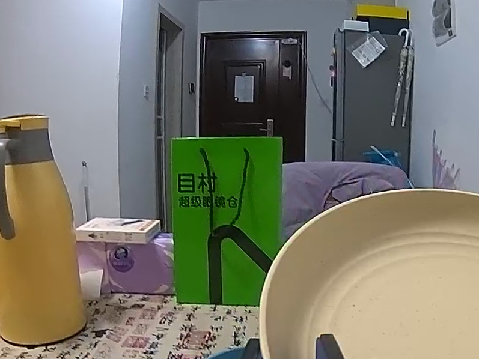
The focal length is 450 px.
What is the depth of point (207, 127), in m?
5.071
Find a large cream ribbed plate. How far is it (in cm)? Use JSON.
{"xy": [439, 283], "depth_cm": 21.1}
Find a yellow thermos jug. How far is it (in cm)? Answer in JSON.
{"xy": [29, 221], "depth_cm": 52.1}
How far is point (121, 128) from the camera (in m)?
2.884
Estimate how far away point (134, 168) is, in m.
3.204
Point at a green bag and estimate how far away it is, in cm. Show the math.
Position in the image: (226, 181)
Endpoints: (226, 137), (226, 303)
Span in the image = 303 − 137 = 166 px
Physical span ≈ 27.4 cm
Depth = focal length × physical span / span in the image = 450 × 27.4 / 166 = 74.3 cm
